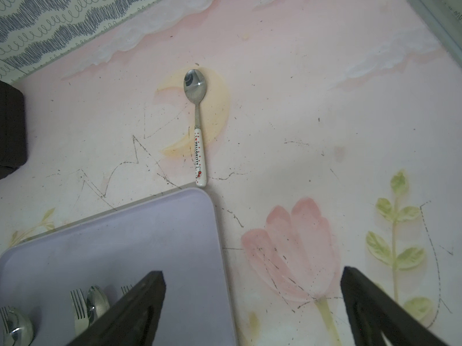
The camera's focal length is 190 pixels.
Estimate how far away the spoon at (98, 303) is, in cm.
25.0
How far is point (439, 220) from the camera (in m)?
0.195
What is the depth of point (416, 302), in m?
0.183
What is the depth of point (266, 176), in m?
0.250
